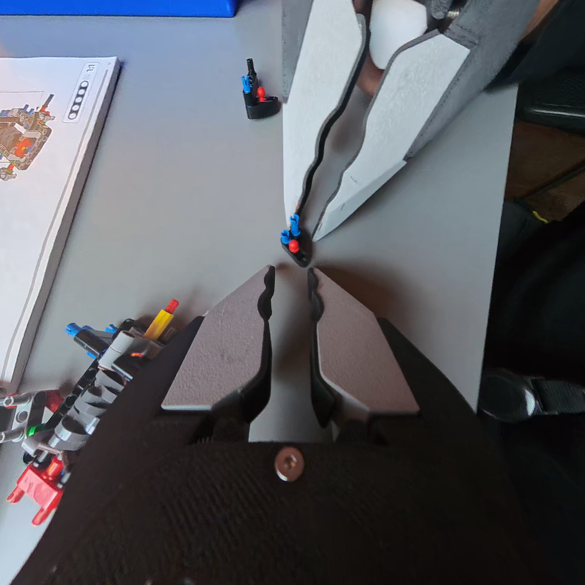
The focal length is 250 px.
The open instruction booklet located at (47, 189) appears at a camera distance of 177 mm.
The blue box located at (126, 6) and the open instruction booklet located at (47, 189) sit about 184 mm from each other.
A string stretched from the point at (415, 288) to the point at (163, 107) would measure 234 mm.
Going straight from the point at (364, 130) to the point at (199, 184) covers 118 mm.
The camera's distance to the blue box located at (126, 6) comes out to 216 mm.
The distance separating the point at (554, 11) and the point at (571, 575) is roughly 302 mm.
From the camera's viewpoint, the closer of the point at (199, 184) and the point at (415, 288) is the point at (415, 288).
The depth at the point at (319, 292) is 108 mm.
